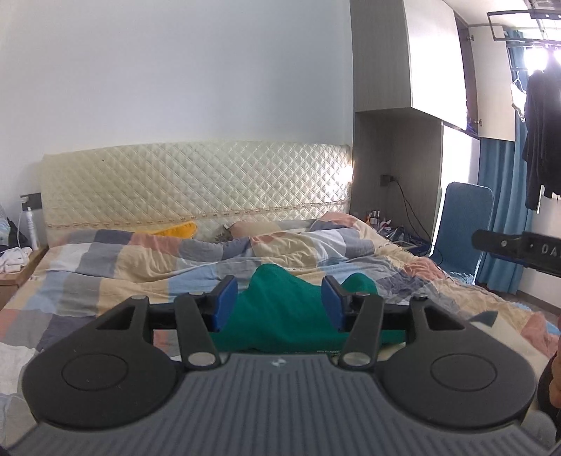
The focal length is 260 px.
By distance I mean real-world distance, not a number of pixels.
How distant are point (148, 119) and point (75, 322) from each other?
1.06 m

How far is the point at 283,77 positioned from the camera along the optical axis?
1460mm

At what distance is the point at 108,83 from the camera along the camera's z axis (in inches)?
42.11

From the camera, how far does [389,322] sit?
9.4 cm

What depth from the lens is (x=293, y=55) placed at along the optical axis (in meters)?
1.44

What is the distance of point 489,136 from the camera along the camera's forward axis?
1631 millimetres

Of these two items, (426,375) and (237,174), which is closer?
(426,375)

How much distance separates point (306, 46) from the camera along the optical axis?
144.9cm

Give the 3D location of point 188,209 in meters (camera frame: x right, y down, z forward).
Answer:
(-0.453, -0.075, 1.322)

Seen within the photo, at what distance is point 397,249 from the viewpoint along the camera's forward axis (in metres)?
1.18

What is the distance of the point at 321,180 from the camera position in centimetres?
156.5

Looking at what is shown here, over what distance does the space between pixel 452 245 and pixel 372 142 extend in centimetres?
89.1

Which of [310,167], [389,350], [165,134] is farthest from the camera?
[310,167]

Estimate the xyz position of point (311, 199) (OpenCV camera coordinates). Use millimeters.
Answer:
(209, -143, 1560)

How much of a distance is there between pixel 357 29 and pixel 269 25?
60.2 cm

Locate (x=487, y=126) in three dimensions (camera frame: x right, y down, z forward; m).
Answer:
(1.828, -0.846, 1.633)

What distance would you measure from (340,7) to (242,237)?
180.4 cm

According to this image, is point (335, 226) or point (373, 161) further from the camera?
point (373, 161)

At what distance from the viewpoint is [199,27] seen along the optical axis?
3.851ft

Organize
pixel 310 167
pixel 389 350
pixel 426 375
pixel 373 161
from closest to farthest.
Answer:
pixel 426 375
pixel 389 350
pixel 310 167
pixel 373 161

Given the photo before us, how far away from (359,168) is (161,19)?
5.231ft

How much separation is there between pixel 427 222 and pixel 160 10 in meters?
2.17

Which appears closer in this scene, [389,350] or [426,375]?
[426,375]
